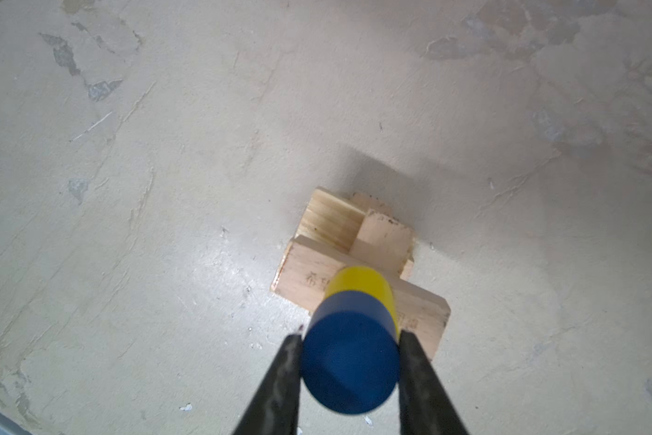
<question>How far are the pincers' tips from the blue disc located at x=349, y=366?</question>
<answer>0.3cm.</answer>
